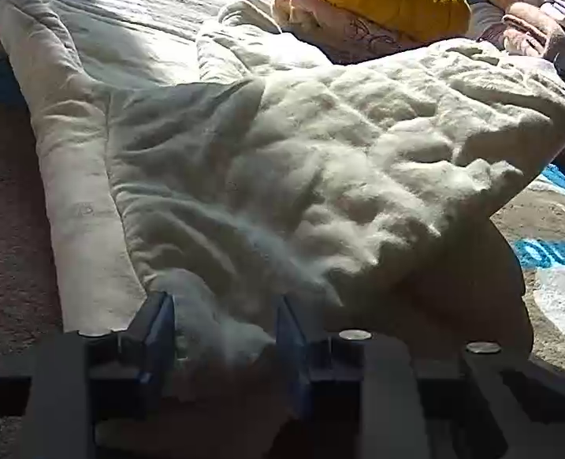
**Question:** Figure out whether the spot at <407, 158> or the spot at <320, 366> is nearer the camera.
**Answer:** the spot at <320, 366>

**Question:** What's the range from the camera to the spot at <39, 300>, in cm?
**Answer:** roughly 18.6 cm

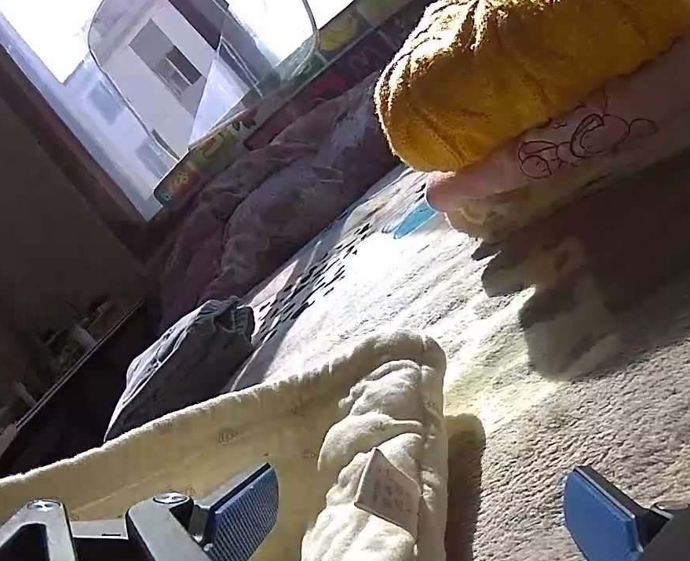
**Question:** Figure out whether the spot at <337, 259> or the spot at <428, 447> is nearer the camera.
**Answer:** the spot at <428, 447>

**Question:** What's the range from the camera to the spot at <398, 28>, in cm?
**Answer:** roughly 153.2 cm

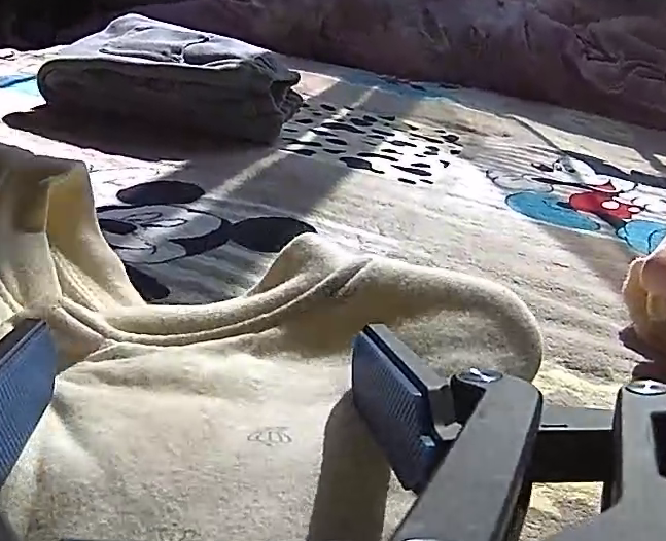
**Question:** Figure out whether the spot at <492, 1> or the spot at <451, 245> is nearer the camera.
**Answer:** the spot at <451, 245>

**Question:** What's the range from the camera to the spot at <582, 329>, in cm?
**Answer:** roughly 44.1 cm

